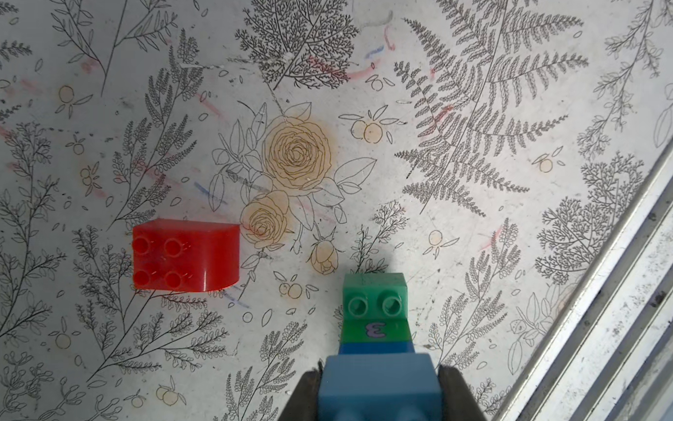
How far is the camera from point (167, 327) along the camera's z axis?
21.3 centimetres

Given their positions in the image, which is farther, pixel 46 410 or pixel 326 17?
pixel 46 410

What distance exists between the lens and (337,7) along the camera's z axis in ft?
0.565

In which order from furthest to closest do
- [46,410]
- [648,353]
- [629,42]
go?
[46,410]
[648,353]
[629,42]

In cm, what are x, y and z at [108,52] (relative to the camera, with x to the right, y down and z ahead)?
(-12.0, -8.0, 18.9)

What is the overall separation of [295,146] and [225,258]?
0.069 meters

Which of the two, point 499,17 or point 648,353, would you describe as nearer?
point 499,17

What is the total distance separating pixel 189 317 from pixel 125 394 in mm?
63

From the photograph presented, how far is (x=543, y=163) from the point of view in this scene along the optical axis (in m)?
0.173

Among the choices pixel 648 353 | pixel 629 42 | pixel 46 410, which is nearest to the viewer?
pixel 629 42

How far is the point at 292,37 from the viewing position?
0.177 m

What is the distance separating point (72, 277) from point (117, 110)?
0.095 meters

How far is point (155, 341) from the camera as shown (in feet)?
0.706

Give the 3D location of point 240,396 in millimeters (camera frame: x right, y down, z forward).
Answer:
(-57, 107, 216)

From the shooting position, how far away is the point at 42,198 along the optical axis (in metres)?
0.207

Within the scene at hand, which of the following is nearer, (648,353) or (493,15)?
(493,15)

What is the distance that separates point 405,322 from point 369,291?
0.86 inches

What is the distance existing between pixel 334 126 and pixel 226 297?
0.114 metres

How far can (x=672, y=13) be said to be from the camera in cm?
15.3

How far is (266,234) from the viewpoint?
19.7cm

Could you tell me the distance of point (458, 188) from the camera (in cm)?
18.1

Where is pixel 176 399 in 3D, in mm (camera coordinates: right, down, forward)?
(-96, 108, 220)

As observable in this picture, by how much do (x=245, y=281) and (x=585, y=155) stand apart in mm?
207
